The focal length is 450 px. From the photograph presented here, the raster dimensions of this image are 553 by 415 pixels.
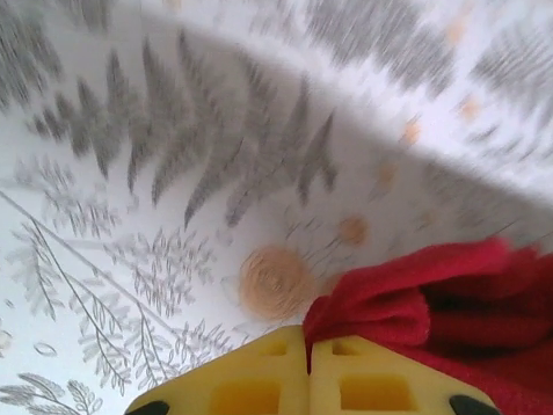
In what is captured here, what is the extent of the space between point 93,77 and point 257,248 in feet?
0.381

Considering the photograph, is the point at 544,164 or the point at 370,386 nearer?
the point at 370,386

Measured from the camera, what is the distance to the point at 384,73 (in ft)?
0.941

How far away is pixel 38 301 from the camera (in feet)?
0.644

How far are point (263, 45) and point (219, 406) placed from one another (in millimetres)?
219

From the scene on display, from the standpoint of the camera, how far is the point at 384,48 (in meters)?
0.289

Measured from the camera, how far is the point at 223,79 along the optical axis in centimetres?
24.1

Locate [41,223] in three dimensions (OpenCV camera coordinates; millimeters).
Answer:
(-101, 7, 200)

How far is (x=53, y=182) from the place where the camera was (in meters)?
0.204

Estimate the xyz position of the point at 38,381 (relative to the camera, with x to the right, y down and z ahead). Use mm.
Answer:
(-97, 71, 193)

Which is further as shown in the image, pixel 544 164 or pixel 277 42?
pixel 544 164

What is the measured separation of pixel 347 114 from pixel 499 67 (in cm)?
15.2

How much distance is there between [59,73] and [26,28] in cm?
2.5

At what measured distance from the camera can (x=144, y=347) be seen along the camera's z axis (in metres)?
0.211

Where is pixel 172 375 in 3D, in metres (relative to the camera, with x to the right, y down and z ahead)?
(-0.048, 0.077, 0.214)

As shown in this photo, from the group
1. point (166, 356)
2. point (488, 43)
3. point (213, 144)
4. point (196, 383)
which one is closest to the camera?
point (196, 383)

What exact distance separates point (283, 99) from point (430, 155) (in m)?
0.109

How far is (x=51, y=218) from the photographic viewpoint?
0.662 feet

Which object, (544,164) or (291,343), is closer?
(291,343)

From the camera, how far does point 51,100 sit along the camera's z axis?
0.679ft

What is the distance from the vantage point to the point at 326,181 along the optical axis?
25.9 centimetres

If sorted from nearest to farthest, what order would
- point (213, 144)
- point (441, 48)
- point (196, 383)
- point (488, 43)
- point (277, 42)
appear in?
point (196, 383) → point (213, 144) → point (277, 42) → point (441, 48) → point (488, 43)

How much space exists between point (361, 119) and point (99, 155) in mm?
151
